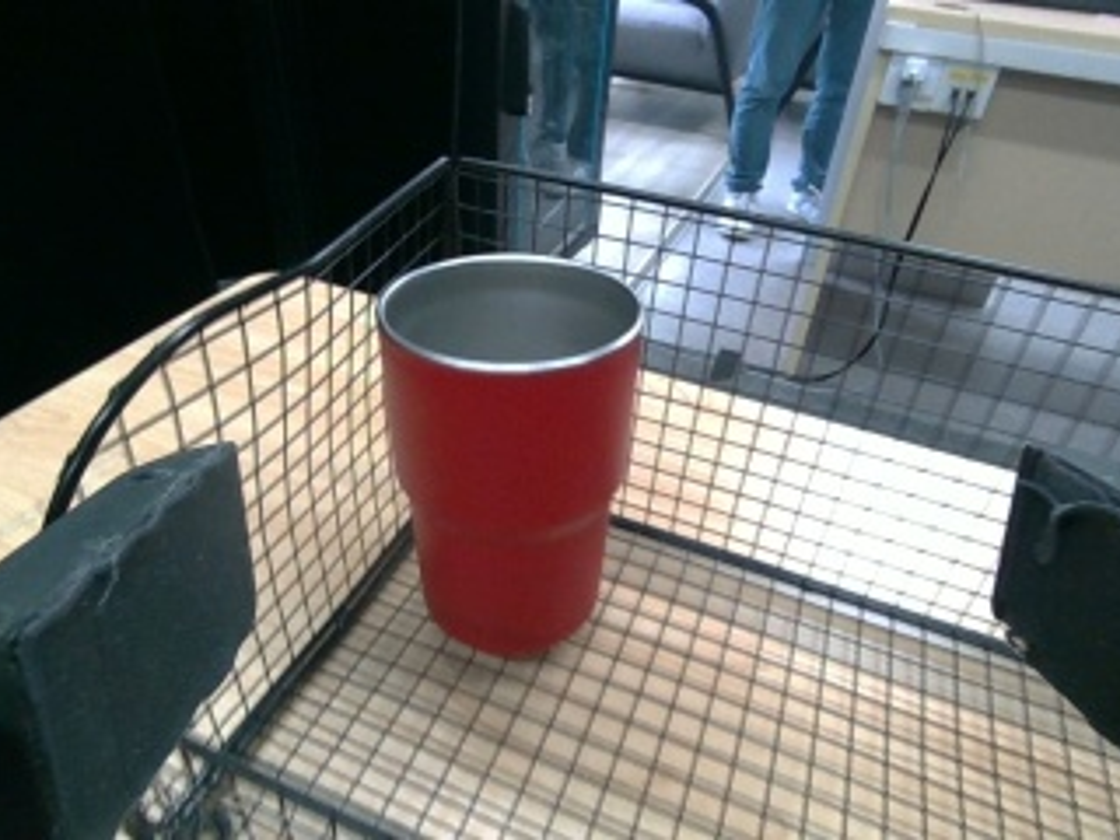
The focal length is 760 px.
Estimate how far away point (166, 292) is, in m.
1.262
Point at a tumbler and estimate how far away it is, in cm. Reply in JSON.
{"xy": [512, 456], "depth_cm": 22.5}
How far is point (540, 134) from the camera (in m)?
1.593
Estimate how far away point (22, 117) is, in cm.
99.7
